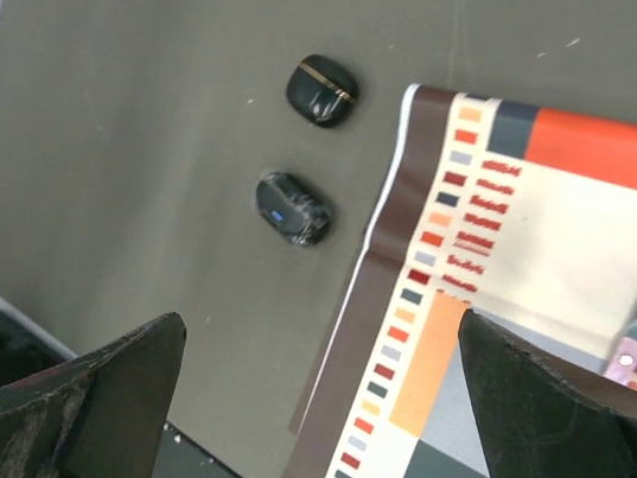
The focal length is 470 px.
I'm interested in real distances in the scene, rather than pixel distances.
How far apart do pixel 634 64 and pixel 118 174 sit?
42.4 cm

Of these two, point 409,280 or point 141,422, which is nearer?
point 141,422

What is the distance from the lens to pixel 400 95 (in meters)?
0.329

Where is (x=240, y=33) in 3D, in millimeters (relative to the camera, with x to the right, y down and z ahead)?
(-66, -173, 400)

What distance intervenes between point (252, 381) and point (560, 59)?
313mm

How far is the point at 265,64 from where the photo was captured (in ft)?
1.265

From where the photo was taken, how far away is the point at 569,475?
79 mm

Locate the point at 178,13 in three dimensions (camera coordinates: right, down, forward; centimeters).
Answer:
(-12.8, -20.6, 43.5)

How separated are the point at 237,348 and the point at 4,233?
34.9cm

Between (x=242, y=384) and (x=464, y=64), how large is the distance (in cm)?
28.9

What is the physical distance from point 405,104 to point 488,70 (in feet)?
0.190

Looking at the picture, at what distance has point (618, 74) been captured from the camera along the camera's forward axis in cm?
26.8

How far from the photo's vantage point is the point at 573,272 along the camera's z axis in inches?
10.54

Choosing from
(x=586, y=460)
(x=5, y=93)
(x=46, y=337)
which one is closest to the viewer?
(x=586, y=460)

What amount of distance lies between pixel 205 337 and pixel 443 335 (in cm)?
20.1

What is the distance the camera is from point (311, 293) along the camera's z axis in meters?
0.350

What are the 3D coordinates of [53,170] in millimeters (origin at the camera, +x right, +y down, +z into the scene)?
(-282, -73, 504)

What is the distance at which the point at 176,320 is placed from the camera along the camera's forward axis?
14.3 centimetres

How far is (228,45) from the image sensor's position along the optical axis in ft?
1.328

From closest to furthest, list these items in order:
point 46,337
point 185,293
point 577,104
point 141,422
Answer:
point 141,422, point 577,104, point 185,293, point 46,337

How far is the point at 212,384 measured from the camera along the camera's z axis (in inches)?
15.19

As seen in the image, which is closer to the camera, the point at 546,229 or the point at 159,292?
the point at 546,229

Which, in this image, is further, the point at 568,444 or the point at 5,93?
the point at 5,93
